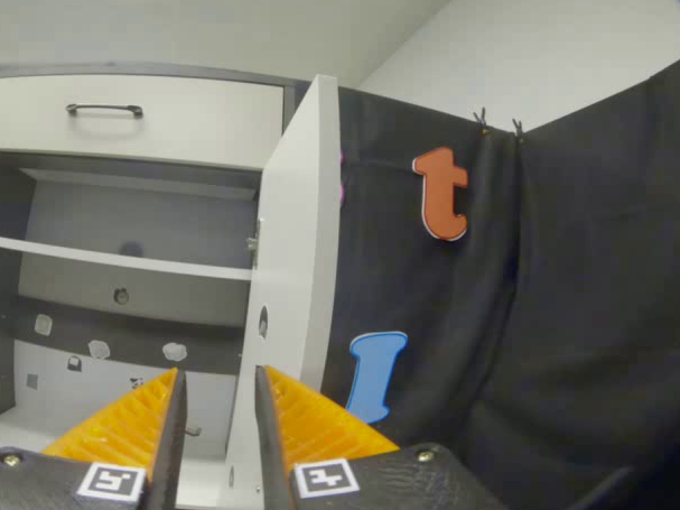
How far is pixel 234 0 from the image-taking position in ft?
4.968

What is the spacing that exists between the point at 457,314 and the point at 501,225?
305 millimetres

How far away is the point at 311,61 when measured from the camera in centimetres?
227.8

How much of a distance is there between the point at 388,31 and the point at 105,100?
226.0cm

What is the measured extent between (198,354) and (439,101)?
5.978ft

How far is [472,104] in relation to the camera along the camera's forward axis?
61.12 inches

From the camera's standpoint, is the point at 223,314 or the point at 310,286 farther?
the point at 223,314

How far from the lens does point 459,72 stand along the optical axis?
164.5cm

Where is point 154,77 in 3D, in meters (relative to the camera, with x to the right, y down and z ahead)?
(-0.261, -0.304, 0.425)

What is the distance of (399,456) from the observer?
8.4 cm

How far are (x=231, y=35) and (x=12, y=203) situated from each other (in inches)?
79.45

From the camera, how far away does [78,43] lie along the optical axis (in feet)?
4.920

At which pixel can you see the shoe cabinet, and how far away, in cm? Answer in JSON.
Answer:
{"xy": [110, 257], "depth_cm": 37.3}

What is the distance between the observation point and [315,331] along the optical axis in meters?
0.197

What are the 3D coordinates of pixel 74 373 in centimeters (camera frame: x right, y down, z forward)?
(-51.7, 30.5, 56.2)

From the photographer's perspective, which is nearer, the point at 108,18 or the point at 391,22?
the point at 108,18

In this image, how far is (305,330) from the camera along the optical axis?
0.653ft

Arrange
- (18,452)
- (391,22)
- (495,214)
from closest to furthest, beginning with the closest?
(18,452)
(495,214)
(391,22)
